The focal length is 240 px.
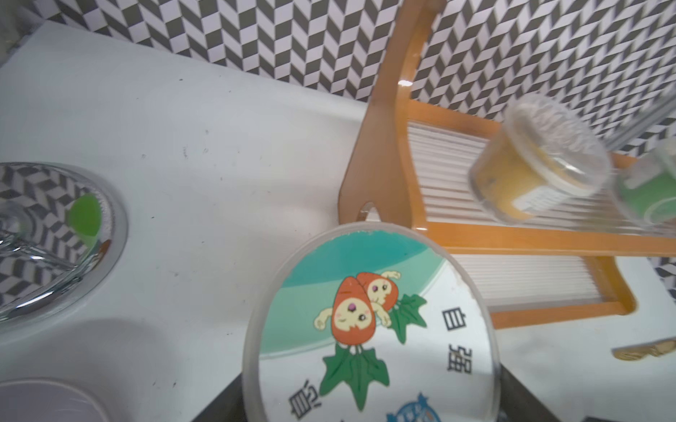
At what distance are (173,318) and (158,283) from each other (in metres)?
0.038

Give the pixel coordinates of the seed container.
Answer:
(368, 331)

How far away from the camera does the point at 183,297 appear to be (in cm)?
25.4

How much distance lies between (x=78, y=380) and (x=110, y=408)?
0.035 m

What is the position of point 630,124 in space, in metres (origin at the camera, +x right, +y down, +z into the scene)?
(0.752, -0.213, 0.571)

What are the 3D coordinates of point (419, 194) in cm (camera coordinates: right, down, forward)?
(5.3, -0.9, 15.2)

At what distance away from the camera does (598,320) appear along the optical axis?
359 mm

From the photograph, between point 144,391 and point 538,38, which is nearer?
point 144,391

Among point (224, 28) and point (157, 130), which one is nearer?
point (157, 130)

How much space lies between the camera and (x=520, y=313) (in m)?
0.306

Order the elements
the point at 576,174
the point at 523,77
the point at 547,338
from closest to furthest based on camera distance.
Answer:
1. the point at 576,174
2. the point at 547,338
3. the point at 523,77

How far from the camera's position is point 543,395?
0.278 metres

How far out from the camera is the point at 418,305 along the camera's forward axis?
7.2cm

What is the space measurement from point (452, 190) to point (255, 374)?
0.182 metres

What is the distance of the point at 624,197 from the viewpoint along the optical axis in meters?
0.252

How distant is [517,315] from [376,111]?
12.24 inches

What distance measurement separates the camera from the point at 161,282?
10.08 inches

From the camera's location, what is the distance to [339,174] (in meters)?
0.384
